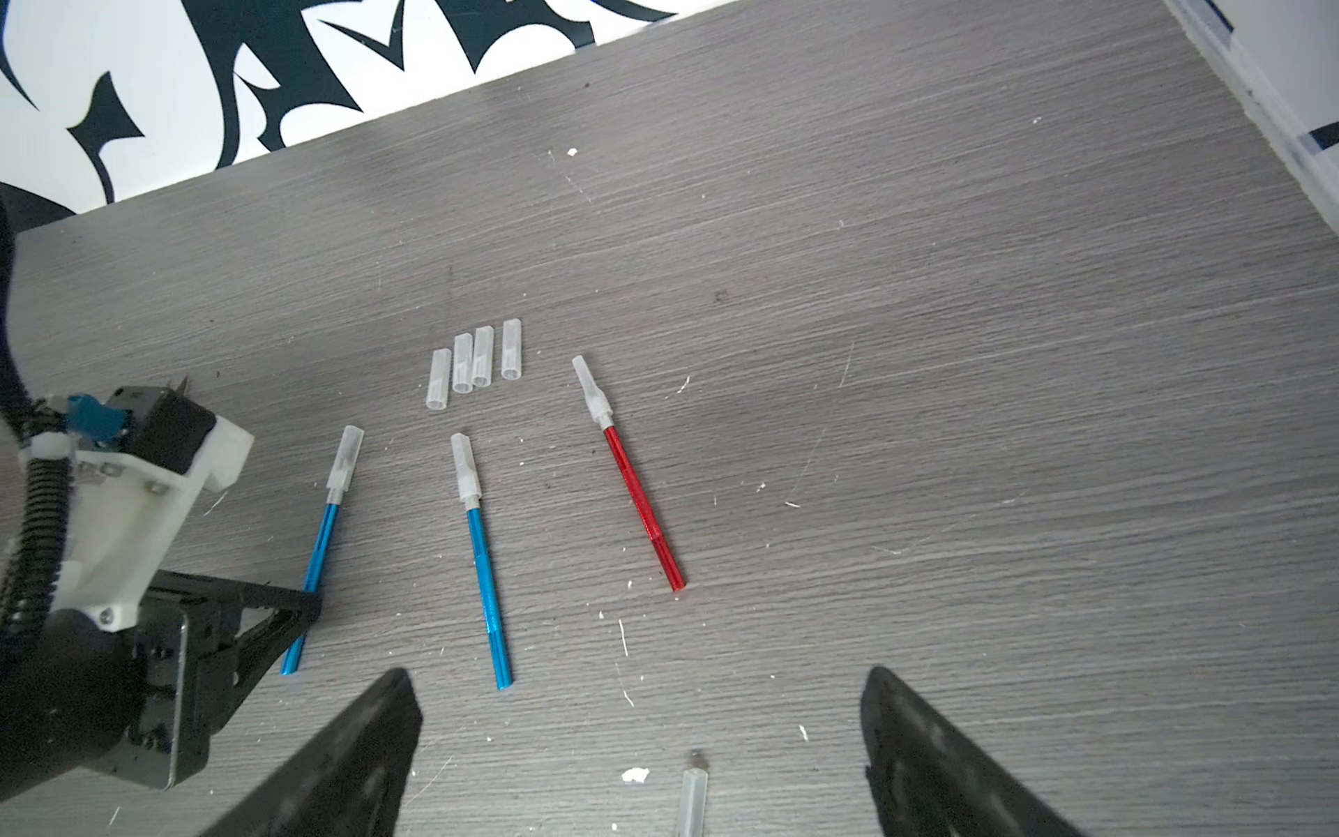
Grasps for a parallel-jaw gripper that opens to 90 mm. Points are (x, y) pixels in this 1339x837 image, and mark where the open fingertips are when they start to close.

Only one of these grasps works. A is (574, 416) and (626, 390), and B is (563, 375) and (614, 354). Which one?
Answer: A

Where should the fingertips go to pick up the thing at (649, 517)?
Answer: [[605, 478], [649, 453]]

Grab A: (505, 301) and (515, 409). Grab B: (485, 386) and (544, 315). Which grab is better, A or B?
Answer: A

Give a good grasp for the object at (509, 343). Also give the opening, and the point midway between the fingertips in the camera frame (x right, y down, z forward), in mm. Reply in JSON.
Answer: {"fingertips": [[514, 393], [515, 310]], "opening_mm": 62, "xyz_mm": [-90, -46, 323]}

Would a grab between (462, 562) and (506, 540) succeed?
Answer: Yes

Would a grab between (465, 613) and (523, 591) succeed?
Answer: Yes

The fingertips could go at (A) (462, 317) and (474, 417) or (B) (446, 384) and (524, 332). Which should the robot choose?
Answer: A

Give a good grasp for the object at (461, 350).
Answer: [[458, 322], [485, 412]]

